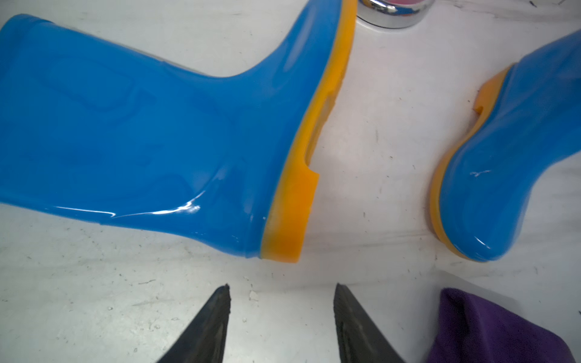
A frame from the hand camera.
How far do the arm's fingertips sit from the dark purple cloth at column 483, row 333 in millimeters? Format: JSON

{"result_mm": 176}

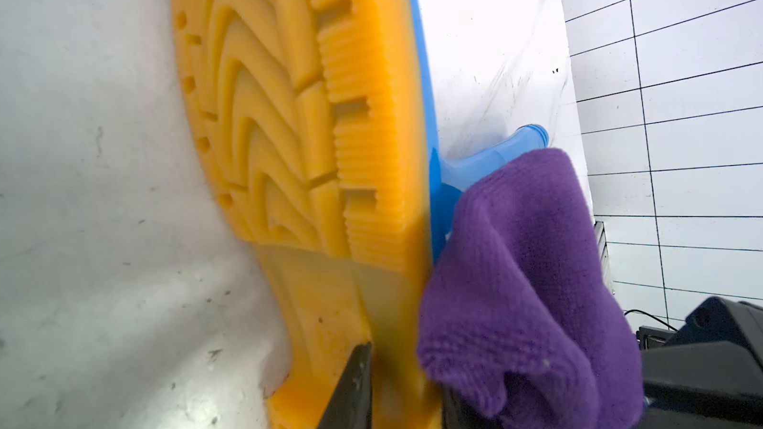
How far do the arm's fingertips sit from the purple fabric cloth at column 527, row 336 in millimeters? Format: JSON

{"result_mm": 47}

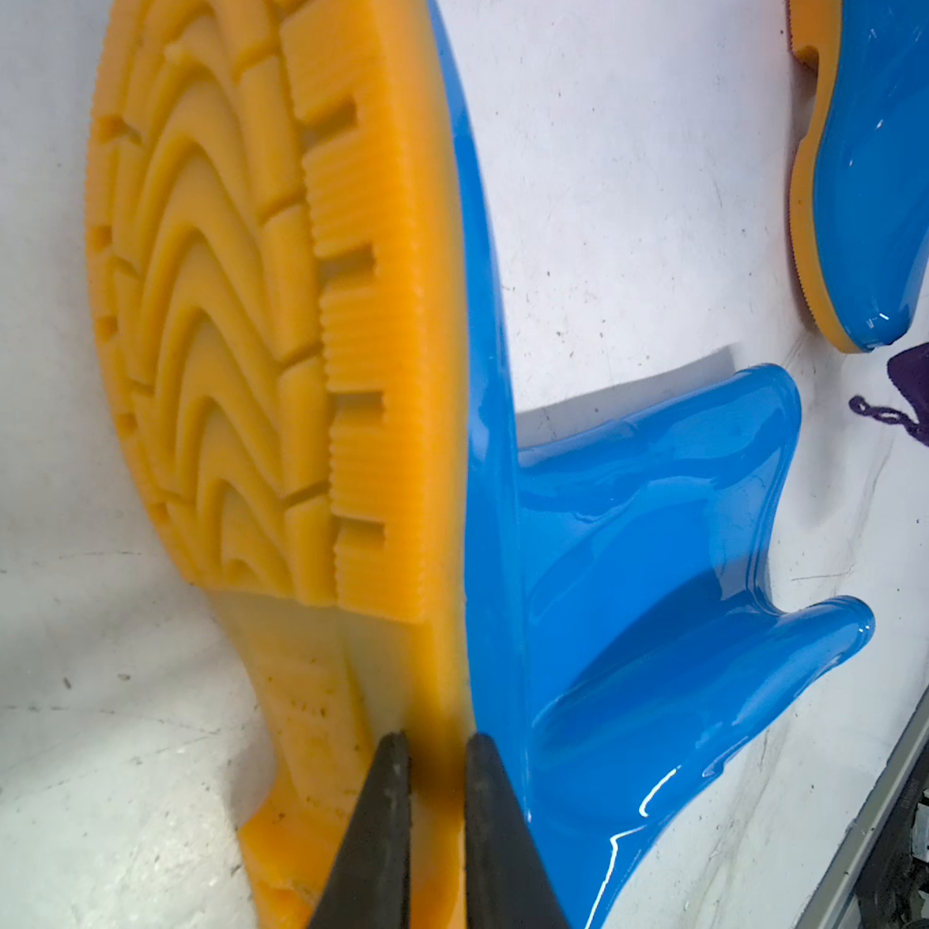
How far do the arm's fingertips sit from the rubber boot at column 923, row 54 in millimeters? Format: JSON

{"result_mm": 401}

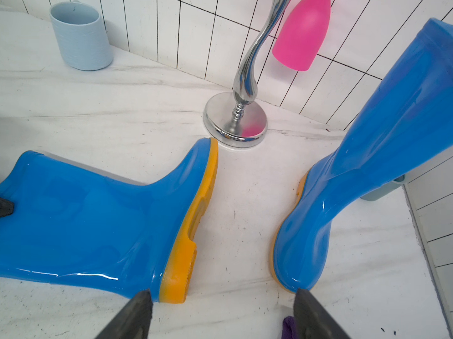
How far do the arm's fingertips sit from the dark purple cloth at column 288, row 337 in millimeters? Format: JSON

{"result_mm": 241}

